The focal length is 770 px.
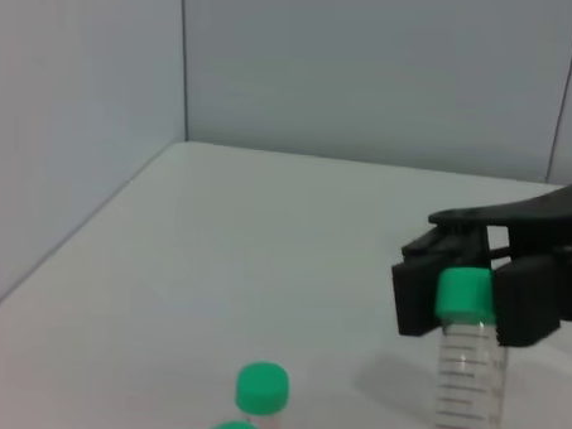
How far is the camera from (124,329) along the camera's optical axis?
1.668ft

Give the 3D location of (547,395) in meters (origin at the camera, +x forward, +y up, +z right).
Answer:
(0.475, -0.111, 0.160)

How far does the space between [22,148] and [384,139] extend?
37.9cm

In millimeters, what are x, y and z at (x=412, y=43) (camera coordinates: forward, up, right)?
(731, 162, 119)

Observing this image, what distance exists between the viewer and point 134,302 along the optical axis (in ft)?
1.763

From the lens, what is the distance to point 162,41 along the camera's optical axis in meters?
0.721

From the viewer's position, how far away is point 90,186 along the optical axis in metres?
0.631

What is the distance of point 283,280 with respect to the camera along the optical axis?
1.883 ft

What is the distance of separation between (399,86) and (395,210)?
136mm

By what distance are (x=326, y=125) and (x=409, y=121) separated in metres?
0.084

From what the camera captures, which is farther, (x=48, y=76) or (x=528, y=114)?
(x=528, y=114)

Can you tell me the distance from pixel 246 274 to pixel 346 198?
165 millimetres

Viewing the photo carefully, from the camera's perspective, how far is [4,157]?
504 mm

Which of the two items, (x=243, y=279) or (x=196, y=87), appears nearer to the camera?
(x=243, y=279)

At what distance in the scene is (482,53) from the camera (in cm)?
72.2

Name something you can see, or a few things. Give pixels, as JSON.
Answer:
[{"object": "tube", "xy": [465, 419]}]

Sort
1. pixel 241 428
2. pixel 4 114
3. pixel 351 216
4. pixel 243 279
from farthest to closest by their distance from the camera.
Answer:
pixel 351 216 > pixel 243 279 > pixel 4 114 > pixel 241 428

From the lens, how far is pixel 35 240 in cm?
56.1
